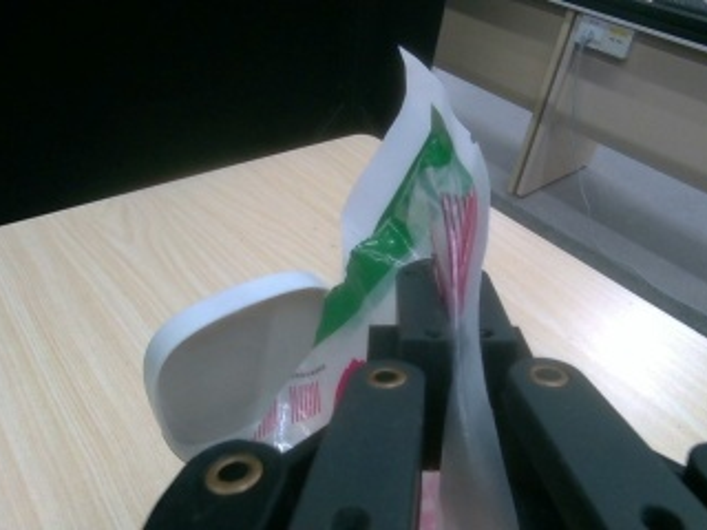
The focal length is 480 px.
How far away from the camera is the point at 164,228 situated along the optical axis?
1.566ft

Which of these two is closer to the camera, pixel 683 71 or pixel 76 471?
pixel 76 471

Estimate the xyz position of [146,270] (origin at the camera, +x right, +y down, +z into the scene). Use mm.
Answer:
(-178, 5, 431)

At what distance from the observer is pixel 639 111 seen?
1.485 m

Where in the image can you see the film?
(445, 208)

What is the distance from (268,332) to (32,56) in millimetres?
746

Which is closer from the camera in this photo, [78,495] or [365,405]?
[365,405]

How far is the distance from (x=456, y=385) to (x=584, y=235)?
196.6 cm

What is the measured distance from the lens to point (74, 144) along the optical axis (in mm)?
810

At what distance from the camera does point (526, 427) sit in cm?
6.2

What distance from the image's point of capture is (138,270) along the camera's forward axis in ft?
1.412

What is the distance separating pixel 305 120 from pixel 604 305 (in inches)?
35.05

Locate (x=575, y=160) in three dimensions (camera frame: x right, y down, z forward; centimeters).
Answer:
(99.5, -47.0, 207.0)

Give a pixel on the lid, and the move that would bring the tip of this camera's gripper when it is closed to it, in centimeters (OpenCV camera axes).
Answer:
(233, 358), offset (-6.0, 2.7, 6.2)

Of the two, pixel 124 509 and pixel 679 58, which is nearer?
pixel 124 509

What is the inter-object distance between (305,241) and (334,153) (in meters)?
0.191

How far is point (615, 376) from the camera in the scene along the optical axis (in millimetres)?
387

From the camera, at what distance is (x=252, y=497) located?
0.176ft

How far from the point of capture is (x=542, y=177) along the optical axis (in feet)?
6.404
